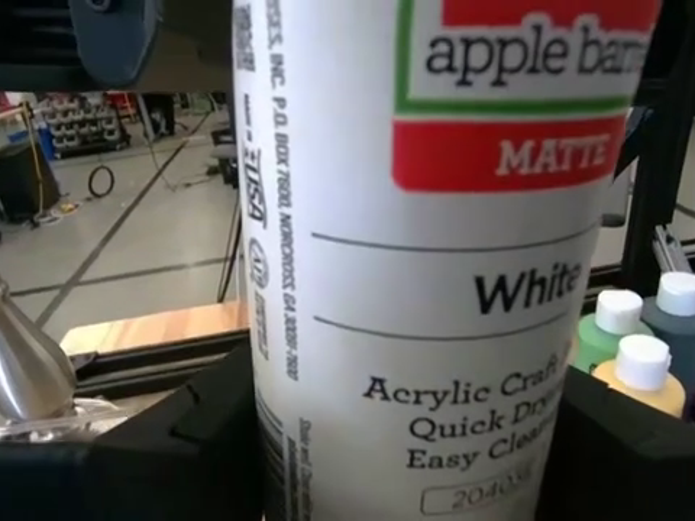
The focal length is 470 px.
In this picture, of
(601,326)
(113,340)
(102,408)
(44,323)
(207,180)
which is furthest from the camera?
(207,180)

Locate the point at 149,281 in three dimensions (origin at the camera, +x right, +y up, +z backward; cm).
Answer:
(-115.9, -12.3, -271.8)

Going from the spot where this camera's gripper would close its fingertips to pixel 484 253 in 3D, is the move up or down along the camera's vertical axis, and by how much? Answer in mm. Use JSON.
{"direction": "up", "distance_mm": 21}

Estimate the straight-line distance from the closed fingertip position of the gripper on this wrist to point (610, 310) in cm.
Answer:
27.7

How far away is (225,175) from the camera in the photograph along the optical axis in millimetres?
4136

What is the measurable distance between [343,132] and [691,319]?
1.250 feet

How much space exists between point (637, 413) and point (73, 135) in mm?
6000

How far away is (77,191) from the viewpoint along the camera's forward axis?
4351mm

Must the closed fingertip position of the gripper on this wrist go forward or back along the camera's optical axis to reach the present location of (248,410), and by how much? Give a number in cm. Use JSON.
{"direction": "back", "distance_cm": 3.7}

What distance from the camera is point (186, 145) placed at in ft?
17.626

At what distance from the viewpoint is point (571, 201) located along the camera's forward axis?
50mm

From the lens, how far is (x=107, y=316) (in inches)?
95.18

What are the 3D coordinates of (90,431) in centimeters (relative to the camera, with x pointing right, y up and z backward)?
(-22.8, -15.2, -40.6)

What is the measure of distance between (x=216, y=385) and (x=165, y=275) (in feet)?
9.441

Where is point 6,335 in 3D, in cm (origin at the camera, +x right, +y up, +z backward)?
(-25.3, -5.5, -33.9)

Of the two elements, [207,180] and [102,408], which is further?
[207,180]

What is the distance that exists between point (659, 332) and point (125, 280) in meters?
2.868

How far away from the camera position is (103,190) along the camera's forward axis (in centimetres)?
432.0

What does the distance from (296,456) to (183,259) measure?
304.2 cm

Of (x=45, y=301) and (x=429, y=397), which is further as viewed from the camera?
(x=45, y=301)

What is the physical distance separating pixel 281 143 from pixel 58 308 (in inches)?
116.68

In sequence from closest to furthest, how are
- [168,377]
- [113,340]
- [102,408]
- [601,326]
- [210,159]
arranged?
1. [601,326]
2. [102,408]
3. [168,377]
4. [113,340]
5. [210,159]

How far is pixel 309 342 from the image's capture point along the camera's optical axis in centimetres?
5.6

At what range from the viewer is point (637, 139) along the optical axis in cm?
49.4

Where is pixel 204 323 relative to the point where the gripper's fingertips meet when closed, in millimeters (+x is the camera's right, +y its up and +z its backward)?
(-209, -69, -546)

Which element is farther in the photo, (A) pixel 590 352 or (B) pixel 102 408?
(B) pixel 102 408

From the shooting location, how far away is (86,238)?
339.6 centimetres
